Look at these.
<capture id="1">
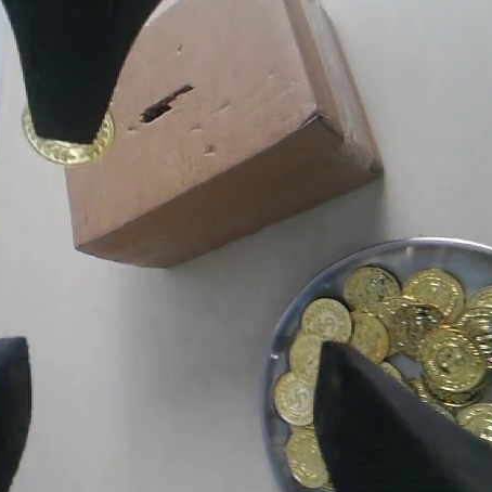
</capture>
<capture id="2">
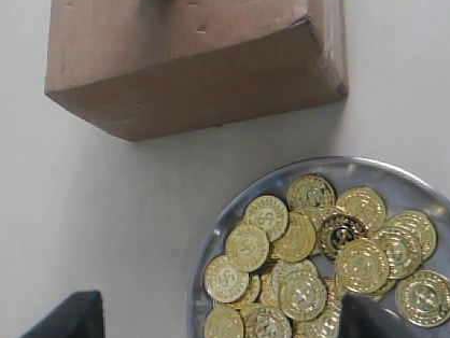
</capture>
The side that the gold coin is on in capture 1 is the right.
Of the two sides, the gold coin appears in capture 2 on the right.
